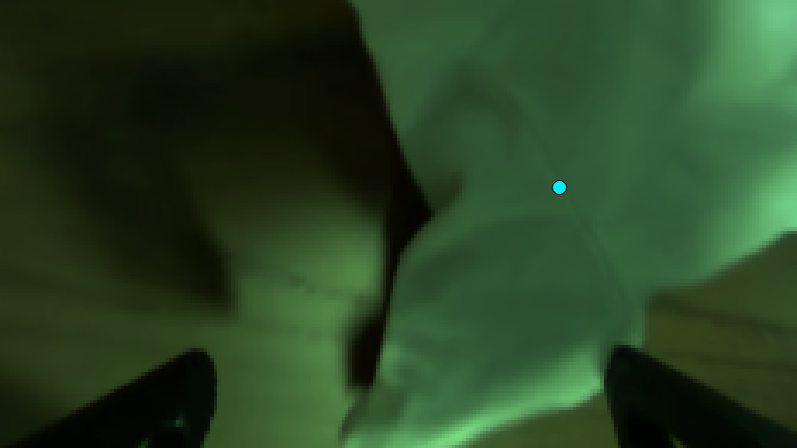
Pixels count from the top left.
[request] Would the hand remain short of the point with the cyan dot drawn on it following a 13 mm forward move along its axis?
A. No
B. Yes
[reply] B.
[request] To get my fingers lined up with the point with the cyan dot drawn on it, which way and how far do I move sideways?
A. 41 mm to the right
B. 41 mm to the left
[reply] A.
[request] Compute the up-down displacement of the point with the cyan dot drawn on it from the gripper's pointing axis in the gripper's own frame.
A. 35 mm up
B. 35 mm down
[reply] A.
